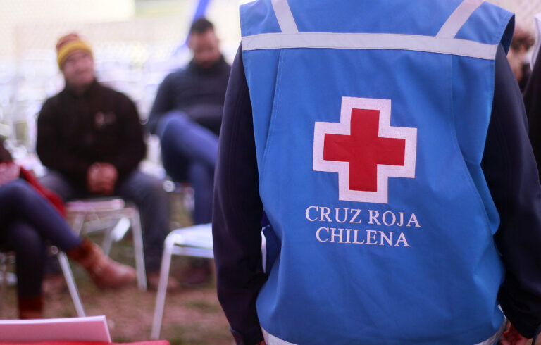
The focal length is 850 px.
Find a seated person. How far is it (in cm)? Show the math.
Position in the image: (99, 148)
Endpoints: (57, 44), (171, 283)
Apparent size = √((171 − 57)² + (283 − 44)²) = 265 px
Real size ≈ 116.0 cm
Depth = focal length × real size ÷ apparent size = 850 × 116.0 ÷ 265 = 372.1 cm
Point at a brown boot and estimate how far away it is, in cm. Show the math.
Position in the image: (102, 266)
Endpoints: (72, 249), (129, 283)
Apparent size = √((129 − 72)² + (283 − 249)²) = 66 px
Real size ≈ 25.8 cm
Depth = focal length × real size ÷ apparent size = 850 × 25.8 ÷ 66 = 332.3 cm
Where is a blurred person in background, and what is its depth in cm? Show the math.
Position in the image: (194, 124)
Endpoints: (189, 282), (196, 20)
Apparent size = √((196 − 189)² + (282 − 20)²) = 262 px
Real size ≈ 116.5 cm
Depth = focal length × real size ÷ apparent size = 850 × 116.5 ÷ 262 = 378.0 cm
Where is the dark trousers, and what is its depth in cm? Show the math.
Position in the image: (138, 196)
Endpoints: (49, 171), (168, 227)
Apparent size = √((168 − 49)² + (227 − 171)²) = 132 px
Real size ≈ 55.7 cm
Depth = focal length × real size ÷ apparent size = 850 × 55.7 ÷ 132 = 358.7 cm
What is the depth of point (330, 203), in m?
1.892
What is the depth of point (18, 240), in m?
3.063
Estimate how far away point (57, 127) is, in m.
3.767
